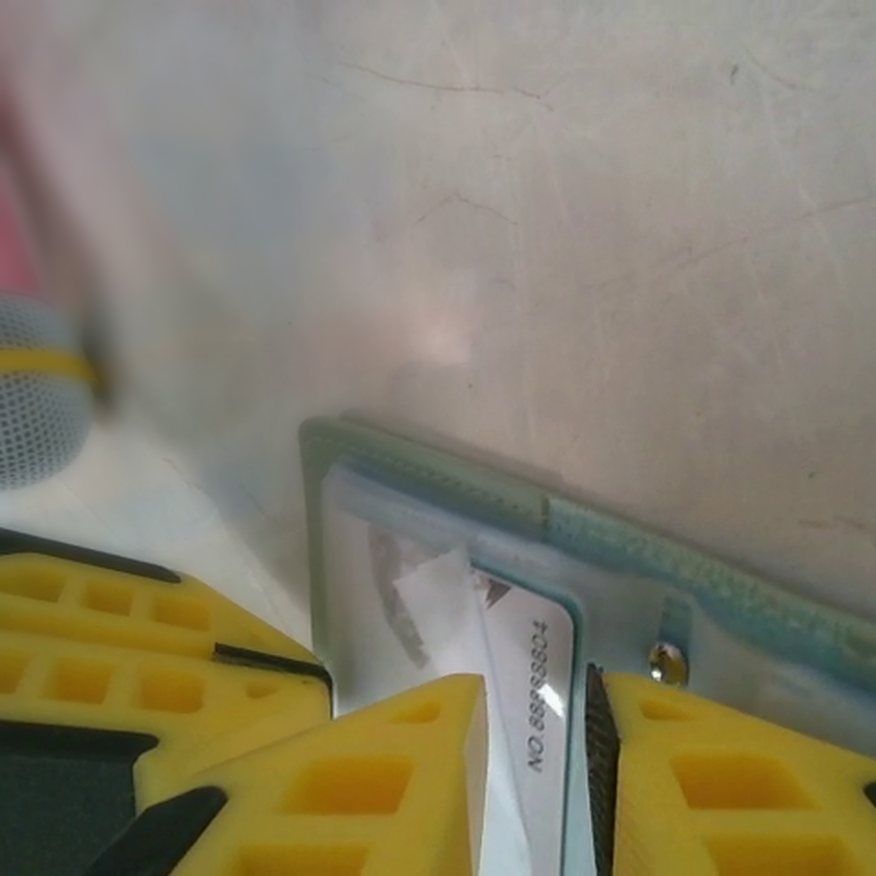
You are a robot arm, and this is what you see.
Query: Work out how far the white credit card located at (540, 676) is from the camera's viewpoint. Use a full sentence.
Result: Along the camera's viewing axis, the white credit card located at (540, 676) is 4.1 inches out.
